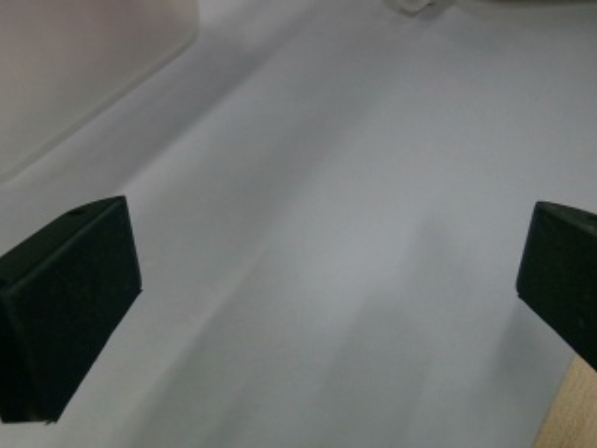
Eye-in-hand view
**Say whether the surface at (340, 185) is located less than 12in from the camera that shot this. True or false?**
True.

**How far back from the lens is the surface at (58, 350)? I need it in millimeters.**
The camera is 68mm from the surface at (58, 350).

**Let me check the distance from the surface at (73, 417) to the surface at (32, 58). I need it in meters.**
0.11m or so.

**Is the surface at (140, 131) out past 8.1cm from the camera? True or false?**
True.

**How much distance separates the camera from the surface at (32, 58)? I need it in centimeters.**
The surface at (32, 58) sits about 13cm away.

